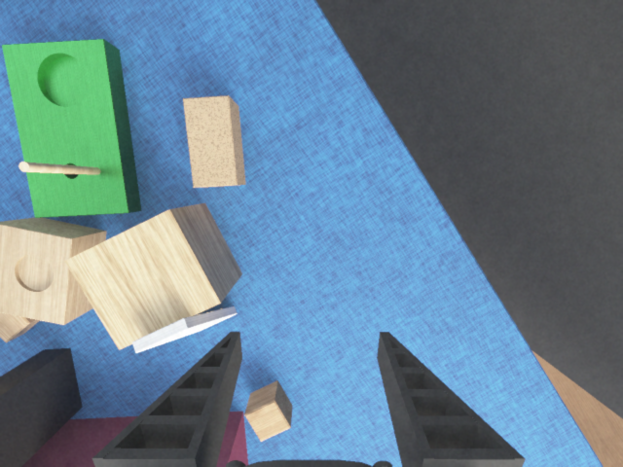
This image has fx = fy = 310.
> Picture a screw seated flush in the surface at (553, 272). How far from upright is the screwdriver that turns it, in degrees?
90
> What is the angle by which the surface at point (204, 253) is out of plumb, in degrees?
0
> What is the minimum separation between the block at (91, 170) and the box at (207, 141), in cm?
6
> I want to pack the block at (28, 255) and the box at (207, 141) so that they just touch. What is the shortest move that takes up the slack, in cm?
11
